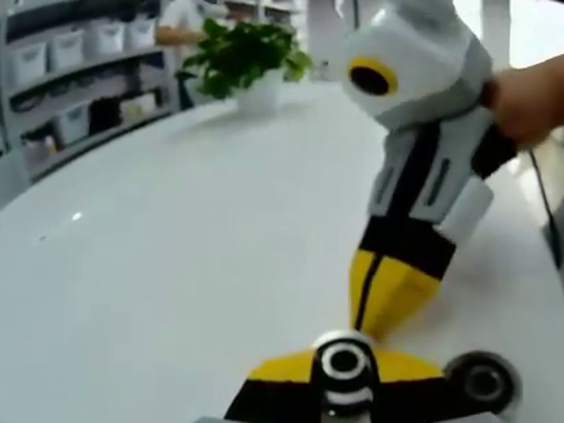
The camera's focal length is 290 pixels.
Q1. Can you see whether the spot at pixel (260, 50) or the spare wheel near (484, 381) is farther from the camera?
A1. the spot at pixel (260, 50)

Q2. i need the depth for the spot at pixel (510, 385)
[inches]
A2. 3.1 in

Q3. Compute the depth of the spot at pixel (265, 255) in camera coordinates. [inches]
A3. 9.0 in

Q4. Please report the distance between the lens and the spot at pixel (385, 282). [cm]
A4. 12.3 cm

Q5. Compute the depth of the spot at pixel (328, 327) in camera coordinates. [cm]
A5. 15.7 cm

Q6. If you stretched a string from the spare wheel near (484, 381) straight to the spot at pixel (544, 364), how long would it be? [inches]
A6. 2.2 in

